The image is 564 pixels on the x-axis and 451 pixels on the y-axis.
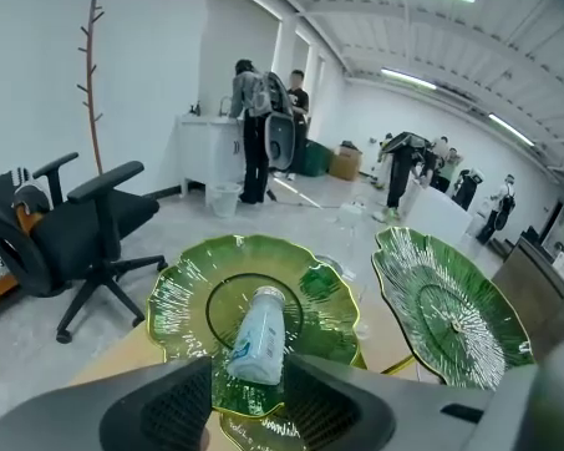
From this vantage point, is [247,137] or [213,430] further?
[247,137]

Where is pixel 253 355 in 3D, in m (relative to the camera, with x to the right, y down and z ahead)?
(-0.017, 0.086, 0.106)

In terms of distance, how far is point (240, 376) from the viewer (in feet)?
0.341

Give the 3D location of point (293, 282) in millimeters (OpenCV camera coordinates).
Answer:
(15, 67, 220)

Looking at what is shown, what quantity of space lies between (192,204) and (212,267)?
1738mm

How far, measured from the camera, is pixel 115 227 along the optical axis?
1.485 ft

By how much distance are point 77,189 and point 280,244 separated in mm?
544

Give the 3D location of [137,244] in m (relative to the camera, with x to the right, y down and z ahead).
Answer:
(-0.986, 0.099, 1.065)

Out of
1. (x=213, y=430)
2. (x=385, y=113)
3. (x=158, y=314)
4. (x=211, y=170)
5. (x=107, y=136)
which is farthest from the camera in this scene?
(x=385, y=113)

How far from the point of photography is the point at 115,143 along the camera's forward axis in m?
1.135

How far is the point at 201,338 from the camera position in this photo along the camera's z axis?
0.133 m

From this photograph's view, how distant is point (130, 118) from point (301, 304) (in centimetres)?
184.0

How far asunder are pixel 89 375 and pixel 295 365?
1.136ft

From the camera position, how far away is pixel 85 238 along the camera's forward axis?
407mm

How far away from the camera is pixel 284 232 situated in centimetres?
162.5

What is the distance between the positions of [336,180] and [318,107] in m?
1.956

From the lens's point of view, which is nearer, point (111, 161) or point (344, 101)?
point (111, 161)

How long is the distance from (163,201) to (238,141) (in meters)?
0.953

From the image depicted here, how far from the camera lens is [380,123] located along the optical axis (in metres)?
4.819

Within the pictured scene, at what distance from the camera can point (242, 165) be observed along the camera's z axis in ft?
6.500

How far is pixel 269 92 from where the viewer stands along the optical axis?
4.795ft

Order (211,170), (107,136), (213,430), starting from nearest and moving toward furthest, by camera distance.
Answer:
(213,430) < (107,136) < (211,170)
